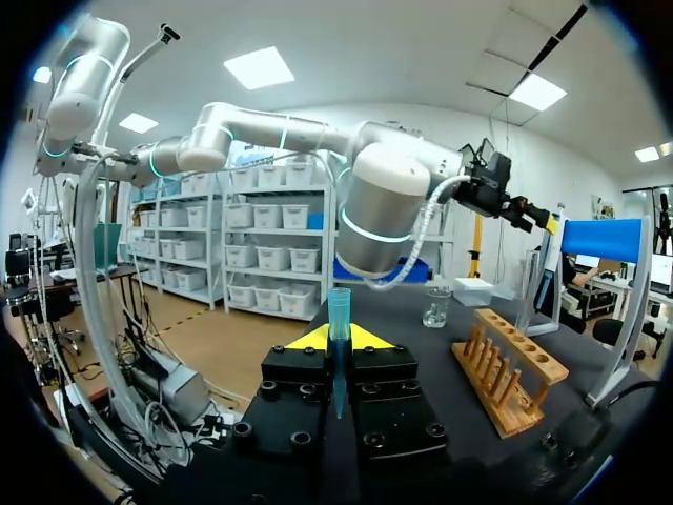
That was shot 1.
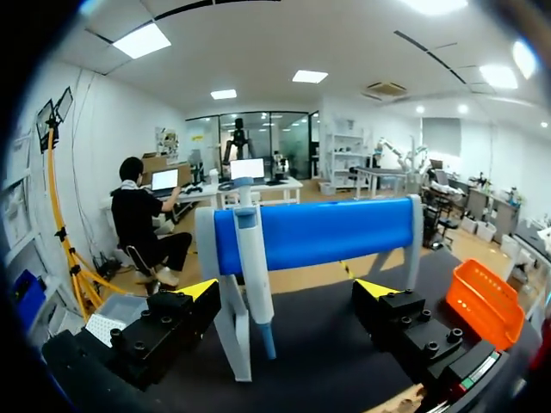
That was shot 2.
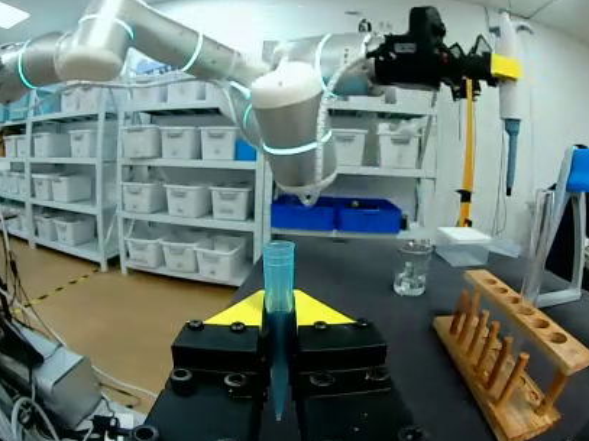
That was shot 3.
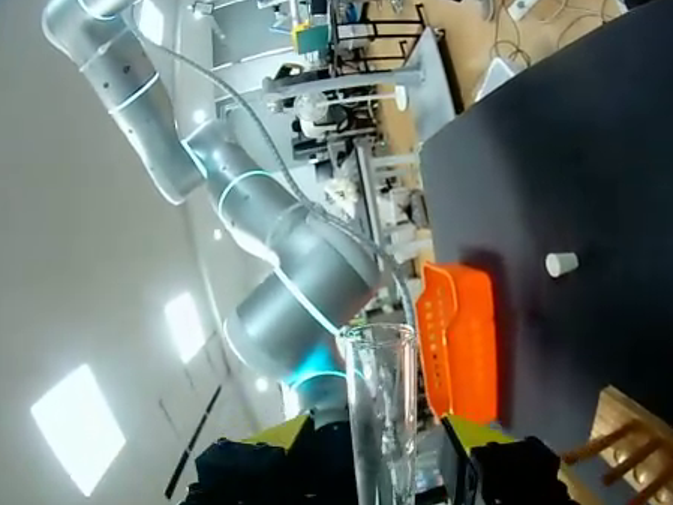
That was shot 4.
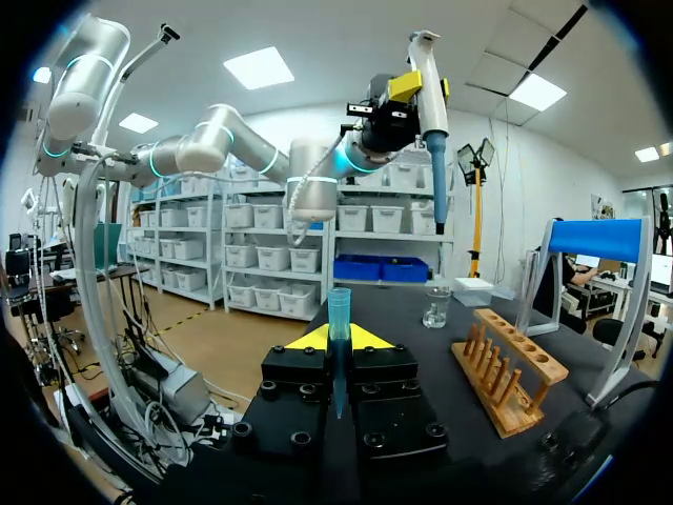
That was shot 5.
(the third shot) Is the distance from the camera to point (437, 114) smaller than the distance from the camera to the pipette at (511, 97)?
no
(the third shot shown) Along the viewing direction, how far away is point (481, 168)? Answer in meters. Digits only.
2.24
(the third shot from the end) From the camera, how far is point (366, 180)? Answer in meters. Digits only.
2.44
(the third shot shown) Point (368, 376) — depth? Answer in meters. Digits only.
0.07
